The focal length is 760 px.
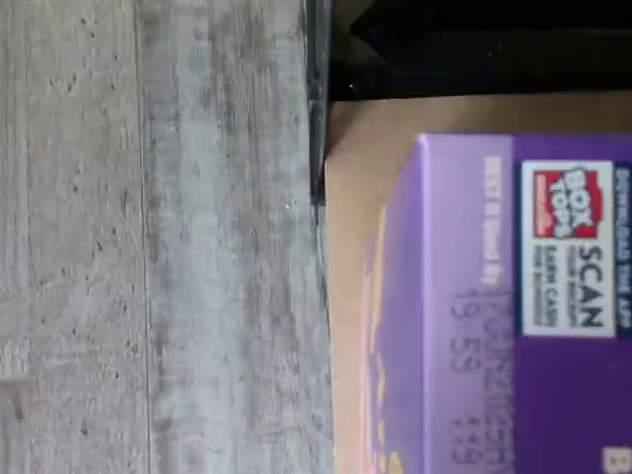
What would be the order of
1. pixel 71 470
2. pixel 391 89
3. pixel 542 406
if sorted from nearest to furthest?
pixel 542 406, pixel 391 89, pixel 71 470

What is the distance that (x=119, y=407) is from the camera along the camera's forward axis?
373 mm

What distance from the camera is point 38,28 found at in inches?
15.56

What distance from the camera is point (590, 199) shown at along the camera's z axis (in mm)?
110

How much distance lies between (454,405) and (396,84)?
8.62 inches

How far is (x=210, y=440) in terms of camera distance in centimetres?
37.2

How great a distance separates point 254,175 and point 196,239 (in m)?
0.044

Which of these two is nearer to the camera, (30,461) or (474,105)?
(474,105)

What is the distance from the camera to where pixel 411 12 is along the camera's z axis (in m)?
0.253

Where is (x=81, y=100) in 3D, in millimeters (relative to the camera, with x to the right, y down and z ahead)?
(-119, -69, 391)

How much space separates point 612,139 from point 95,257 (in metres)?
0.311

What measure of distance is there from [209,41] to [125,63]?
0.145 ft

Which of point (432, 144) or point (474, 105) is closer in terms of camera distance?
point (432, 144)

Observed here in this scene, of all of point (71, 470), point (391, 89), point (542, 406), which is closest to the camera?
point (542, 406)

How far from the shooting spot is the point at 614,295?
108mm

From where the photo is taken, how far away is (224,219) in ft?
1.267

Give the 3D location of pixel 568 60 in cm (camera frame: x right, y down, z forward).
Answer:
(8.9, -6.2, 27.2)

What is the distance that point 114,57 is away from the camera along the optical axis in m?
0.395

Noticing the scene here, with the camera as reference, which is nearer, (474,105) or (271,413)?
(474,105)

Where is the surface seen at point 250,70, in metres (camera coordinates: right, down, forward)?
(-0.033, -0.086, 0.396)

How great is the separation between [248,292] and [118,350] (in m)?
0.070

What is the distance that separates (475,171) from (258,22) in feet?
1.017

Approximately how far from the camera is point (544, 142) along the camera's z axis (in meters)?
0.112
